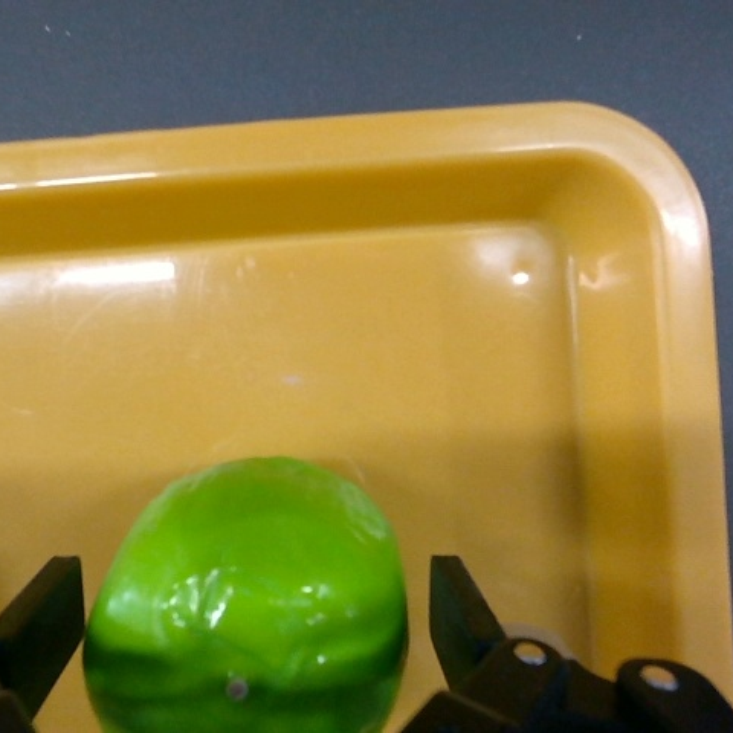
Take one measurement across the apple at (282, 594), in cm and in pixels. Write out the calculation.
Actual size ≈ 6.6 cm
Opposite edges: (98, 594), (405, 594)
Size in the image = 405 - 98 = 307 px
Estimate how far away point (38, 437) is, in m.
0.18
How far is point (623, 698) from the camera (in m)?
0.10
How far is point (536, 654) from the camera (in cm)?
10.3
